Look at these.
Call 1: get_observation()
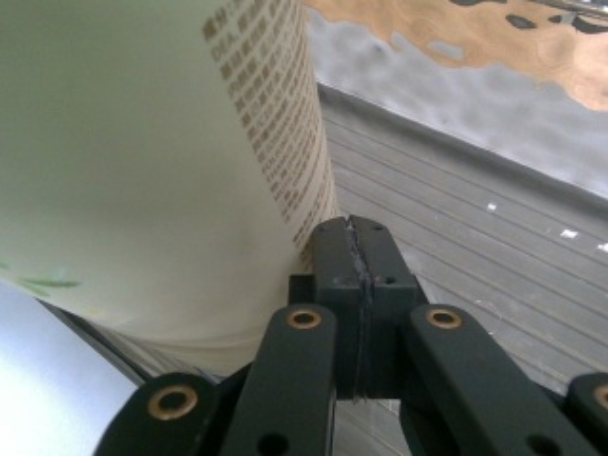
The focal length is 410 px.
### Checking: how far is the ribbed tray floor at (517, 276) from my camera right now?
The ribbed tray floor at (517, 276) sits about 0.160 metres away.

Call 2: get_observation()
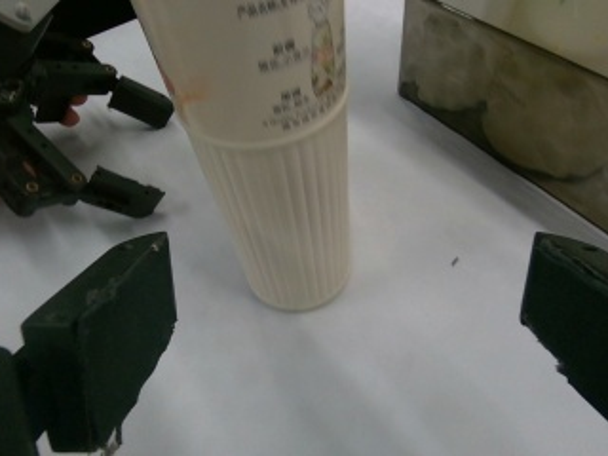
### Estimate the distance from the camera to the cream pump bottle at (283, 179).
0.143 metres from the camera.

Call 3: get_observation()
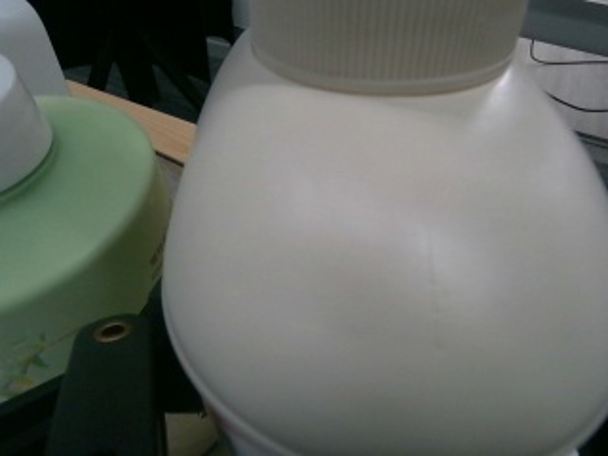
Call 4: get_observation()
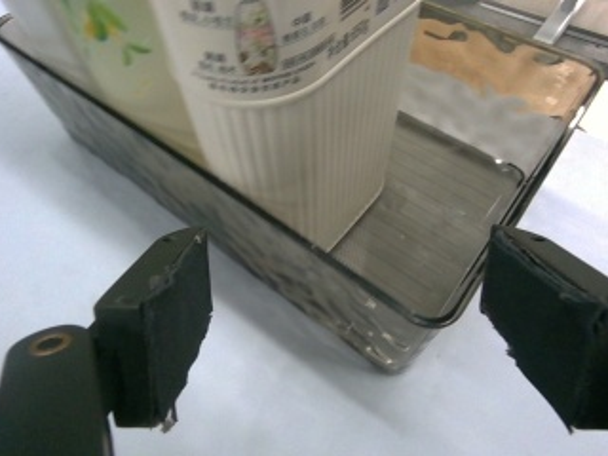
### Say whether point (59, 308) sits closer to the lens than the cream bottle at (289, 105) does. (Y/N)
N

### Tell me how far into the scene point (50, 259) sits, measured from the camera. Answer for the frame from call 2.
About 0.245 metres.

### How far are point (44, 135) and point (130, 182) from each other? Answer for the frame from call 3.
The distance is about 0.023 metres.

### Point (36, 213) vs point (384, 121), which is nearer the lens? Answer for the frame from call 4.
Looks like point (384, 121).

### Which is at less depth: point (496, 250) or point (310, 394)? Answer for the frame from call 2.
Point (310, 394) is nearer the lens.

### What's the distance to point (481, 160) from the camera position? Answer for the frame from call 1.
Point (481, 160) sits about 0.186 metres away.

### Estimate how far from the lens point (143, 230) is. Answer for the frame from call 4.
I'd say 0.234 metres.

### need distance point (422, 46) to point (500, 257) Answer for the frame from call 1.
About 0.091 metres.

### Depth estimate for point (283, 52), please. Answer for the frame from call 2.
Close to 0.110 metres.

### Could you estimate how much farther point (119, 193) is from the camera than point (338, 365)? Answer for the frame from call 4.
0.057 metres behind.

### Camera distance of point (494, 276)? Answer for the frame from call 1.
It's roughly 0.162 metres from the lens.

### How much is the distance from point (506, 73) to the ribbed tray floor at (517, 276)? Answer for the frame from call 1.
That's roughly 0.078 metres.

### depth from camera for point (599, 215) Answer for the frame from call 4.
Around 0.228 metres.

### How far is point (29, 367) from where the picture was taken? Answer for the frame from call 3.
Maybe 0.102 metres.

